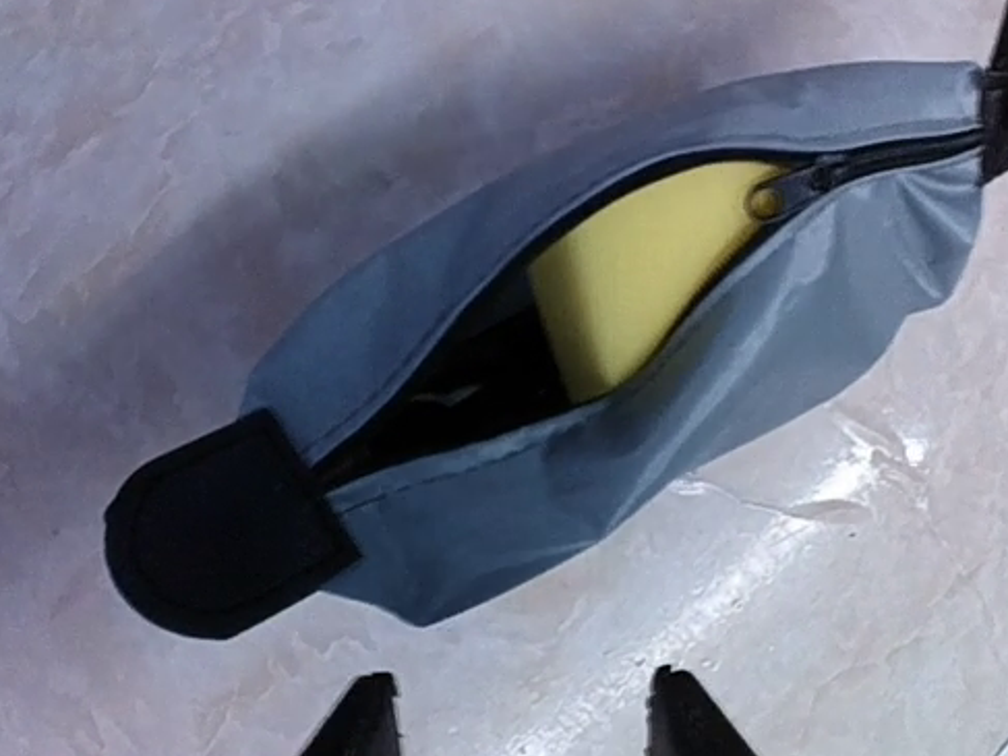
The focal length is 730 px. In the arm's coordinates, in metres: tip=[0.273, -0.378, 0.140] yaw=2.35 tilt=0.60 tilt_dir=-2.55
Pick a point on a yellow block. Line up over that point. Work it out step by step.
Yellow block: at (621, 278)
Spot straight below the gripper: (470, 560)
Offset right in the picture ≈ 0.021 m
Offset up in the picture ≈ 0.065 m
Picture right, in the arm's axes = (cos(yaw), sin(yaw)) = (cos(2.35), sin(2.35)) = (-0.703, 0.711)
Picture up, in the arm's axes = (-sin(yaw), cos(yaw)) = (-0.711, -0.703)
Move = offset right × picture right + offset up × picture up = 0.021 × (-0.703, 0.711) + 0.065 × (-0.711, -0.703) = (-0.061, -0.031) m
Goal = tip + move = (0.273, -0.378) + (-0.061, -0.031) = (0.212, -0.409) m
Distance to move = √((-0.061)² + (-0.031)²) = 0.068 m
Lined up to begin with (within 0.02 m)? 0.068 ≥ 0.02, so no
